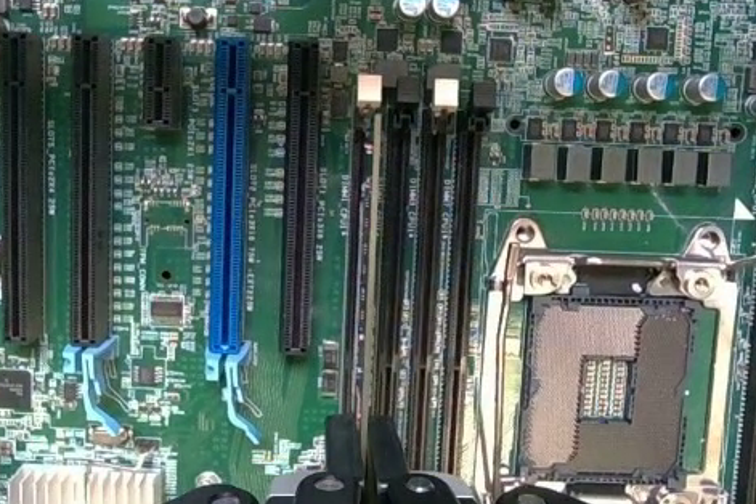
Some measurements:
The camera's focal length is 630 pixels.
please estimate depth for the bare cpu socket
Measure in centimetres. around 19.4 cm
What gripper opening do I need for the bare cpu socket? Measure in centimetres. around 4.9 cm
